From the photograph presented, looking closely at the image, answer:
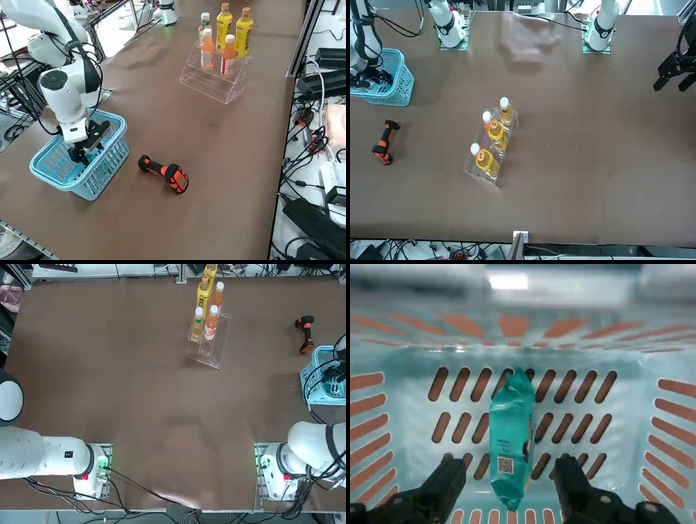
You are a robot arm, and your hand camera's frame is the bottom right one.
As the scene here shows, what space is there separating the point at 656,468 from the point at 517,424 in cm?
14.7

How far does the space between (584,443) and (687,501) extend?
9.9cm

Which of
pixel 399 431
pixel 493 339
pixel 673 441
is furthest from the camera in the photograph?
pixel 399 431

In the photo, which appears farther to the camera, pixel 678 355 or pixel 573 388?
pixel 573 388

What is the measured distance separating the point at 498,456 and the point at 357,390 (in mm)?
125

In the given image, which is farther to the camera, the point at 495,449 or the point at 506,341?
the point at 495,449

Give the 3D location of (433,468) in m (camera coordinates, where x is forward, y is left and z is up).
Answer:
(0.235, 0.103, -0.082)

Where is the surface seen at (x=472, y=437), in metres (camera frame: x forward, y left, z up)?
(0.229, 0.057, -0.045)

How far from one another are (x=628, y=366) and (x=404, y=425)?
243 millimetres

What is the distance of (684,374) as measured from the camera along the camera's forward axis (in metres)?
0.174

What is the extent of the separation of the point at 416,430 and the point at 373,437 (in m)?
0.045

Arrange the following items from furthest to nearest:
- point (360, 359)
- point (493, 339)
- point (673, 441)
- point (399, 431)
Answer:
point (399, 431), point (673, 441), point (360, 359), point (493, 339)

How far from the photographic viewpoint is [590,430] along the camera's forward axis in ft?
0.765

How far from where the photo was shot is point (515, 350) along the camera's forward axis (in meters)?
0.209

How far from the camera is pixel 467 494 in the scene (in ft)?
0.793

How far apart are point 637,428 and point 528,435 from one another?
13.0 cm

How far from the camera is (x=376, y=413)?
0.603 ft

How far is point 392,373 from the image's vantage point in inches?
7.77

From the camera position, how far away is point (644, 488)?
0.731ft

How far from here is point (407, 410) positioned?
21.7cm

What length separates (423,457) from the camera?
231 millimetres

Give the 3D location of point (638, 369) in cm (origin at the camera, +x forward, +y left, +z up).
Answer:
(21.8, -11.9, 2.8)
